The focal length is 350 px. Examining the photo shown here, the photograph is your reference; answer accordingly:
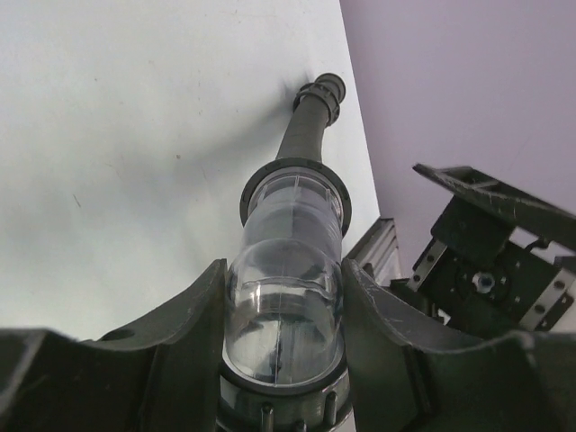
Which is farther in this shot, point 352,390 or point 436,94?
point 436,94

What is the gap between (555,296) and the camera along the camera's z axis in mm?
230

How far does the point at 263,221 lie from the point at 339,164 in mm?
497

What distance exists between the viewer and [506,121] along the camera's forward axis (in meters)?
0.69

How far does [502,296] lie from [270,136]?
325mm

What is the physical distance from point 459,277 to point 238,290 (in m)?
0.20

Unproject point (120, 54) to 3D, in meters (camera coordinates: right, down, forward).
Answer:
(-0.142, -0.137, 0.291)

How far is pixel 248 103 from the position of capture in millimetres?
431

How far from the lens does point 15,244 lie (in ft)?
0.72

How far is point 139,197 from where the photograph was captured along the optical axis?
29.8 cm

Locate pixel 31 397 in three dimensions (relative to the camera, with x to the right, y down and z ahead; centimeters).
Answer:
(-2.6, 1.8, 3.5)

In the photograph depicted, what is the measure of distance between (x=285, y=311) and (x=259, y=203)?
85mm

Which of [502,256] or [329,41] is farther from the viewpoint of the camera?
[329,41]

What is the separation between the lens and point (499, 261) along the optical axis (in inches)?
9.86

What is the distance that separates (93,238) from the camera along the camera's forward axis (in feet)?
0.86

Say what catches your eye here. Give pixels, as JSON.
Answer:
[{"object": "clear elbow fitting", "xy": [285, 297]}]

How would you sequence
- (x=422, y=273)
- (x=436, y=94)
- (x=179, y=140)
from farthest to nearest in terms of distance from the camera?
(x=436, y=94) → (x=179, y=140) → (x=422, y=273)

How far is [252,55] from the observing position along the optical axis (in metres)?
0.44
